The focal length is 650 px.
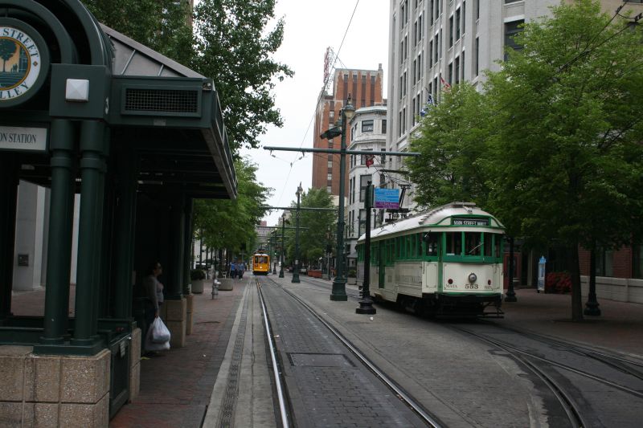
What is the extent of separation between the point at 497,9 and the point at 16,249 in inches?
1202

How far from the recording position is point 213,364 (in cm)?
1069

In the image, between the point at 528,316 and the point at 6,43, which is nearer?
the point at 6,43

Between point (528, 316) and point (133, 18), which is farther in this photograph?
point (528, 316)

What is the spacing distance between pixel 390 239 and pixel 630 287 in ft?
45.0

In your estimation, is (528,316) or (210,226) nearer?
(528,316)

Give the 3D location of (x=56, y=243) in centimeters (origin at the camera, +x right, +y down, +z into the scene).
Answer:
(-241, 27, 594)

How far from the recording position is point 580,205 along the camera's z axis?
18062 millimetres

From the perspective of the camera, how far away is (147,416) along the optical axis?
7.02m

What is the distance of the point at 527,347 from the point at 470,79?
31450mm

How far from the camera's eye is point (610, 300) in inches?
1247

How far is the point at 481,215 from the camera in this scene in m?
18.8

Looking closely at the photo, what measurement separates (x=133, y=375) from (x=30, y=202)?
69.5 ft

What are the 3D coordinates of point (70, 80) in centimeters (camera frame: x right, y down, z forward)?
(-231, -123, 600)

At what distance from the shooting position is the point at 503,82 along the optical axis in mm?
19844

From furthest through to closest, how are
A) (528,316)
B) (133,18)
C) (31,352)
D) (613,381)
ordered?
(528,316) > (133,18) > (613,381) > (31,352)

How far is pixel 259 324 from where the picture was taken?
59.7 feet

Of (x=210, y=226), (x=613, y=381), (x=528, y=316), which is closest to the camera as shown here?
(x=613, y=381)

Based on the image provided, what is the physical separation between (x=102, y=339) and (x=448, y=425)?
3775 millimetres

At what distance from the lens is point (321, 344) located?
13.9m

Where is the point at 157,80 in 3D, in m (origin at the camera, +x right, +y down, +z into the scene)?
(-1.65, -1.34, 6.55)

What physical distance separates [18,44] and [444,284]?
1420cm

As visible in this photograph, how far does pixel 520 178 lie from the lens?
1944 centimetres
